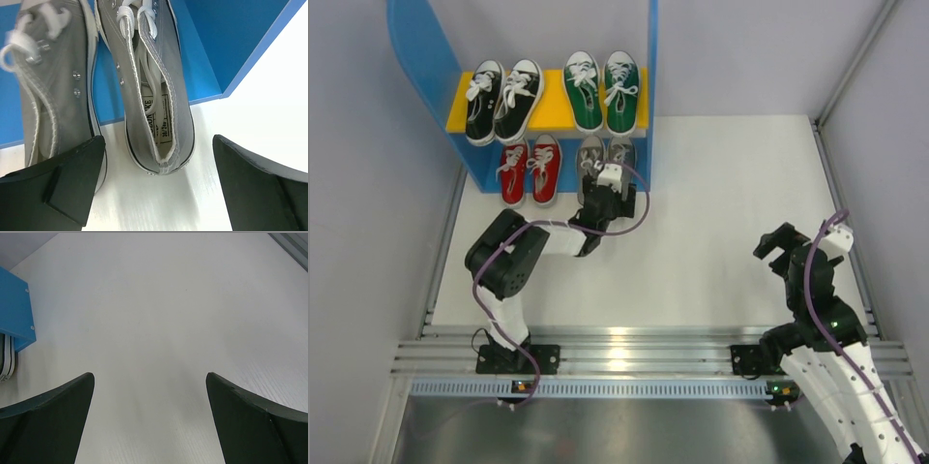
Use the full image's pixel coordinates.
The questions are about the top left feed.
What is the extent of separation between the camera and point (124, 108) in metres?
0.158

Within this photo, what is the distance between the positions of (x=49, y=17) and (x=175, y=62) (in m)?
0.110

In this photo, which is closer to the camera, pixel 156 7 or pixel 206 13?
pixel 156 7

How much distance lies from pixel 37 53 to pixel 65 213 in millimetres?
107

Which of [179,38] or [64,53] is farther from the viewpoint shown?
[179,38]

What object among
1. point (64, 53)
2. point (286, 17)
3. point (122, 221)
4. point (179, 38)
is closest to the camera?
point (286, 17)

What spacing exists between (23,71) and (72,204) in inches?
3.56

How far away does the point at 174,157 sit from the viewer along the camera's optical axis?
5.04 inches

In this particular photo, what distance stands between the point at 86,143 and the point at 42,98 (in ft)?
0.147

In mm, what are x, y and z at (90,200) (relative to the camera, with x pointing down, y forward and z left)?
(54, 120, 42)

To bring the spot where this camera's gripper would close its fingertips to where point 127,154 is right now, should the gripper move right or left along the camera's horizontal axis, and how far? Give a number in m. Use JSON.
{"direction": "left", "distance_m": 0.032}

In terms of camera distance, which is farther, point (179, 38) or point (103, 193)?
point (179, 38)

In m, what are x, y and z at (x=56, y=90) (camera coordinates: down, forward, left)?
(-0.018, 0.135, 0.072)

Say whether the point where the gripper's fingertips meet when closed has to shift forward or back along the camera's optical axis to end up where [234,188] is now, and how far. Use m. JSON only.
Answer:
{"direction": "back", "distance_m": 0.044}

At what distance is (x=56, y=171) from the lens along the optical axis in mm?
82

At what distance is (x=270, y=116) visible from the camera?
210 mm

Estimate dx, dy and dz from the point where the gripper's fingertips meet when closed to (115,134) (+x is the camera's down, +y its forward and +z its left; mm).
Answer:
(1, 55, 45)

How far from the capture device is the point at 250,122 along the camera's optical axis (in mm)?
208

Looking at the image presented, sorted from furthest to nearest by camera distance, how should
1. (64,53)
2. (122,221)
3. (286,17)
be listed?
(122,221)
(64,53)
(286,17)

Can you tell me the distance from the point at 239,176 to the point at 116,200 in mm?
128

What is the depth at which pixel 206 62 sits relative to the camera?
22.2 cm

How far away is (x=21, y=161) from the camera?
194mm

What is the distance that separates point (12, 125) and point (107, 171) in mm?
113

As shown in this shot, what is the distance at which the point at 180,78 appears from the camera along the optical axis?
159mm

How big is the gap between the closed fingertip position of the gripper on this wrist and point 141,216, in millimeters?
82

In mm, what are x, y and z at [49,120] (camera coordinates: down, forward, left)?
(4, 128, 73)

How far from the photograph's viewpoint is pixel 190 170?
0.191 m
